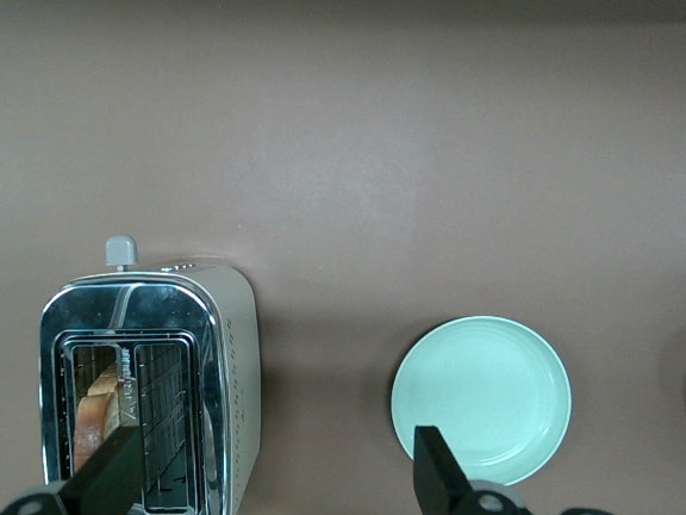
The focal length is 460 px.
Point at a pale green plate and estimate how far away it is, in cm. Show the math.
Position in the image: (484, 379)
Edge pixels: (401, 364), (566, 430)
Span in the image = sqrt((566 - 401)**2 + (430 - 364)**2) = 178 px
True span ~ 19.8 cm
Distance = focal length * true span / span in the image = 460 * 19.8 / 178 = 51.2 cm
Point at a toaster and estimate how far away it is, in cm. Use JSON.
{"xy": [174, 323], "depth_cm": 36.0}
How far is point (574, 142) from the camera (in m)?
0.52
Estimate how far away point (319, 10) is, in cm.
52.2
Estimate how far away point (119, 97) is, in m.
0.54
